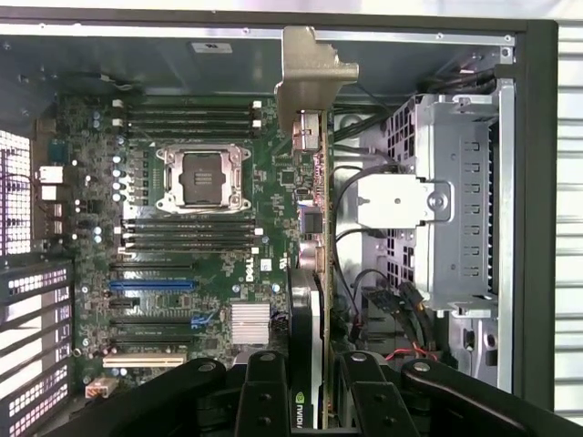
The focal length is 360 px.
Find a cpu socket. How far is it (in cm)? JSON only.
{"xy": [203, 173], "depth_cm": 39.1}
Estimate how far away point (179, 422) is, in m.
0.089
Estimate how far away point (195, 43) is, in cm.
27.3
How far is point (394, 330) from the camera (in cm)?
32.8
